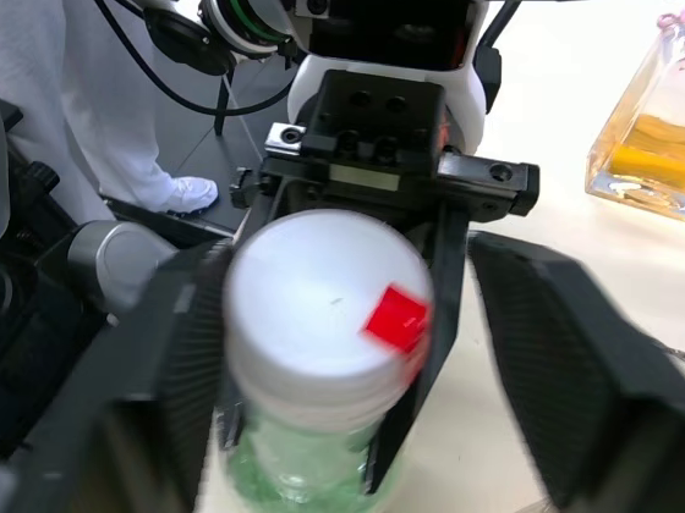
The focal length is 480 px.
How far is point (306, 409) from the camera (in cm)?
8.3
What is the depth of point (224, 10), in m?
0.272
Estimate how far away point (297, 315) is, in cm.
8.5
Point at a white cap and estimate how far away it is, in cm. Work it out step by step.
Pixel: (308, 281)
Edge pixels: (293, 422), (351, 213)
Size in pixels = √((351 − 293)² + (422 − 213)²) = 217 px
Actual size ≈ 4.2 cm
Distance from the camera = focal length × actual size / size in pixels = 480 × 4.2 / 217 = 9.3 cm
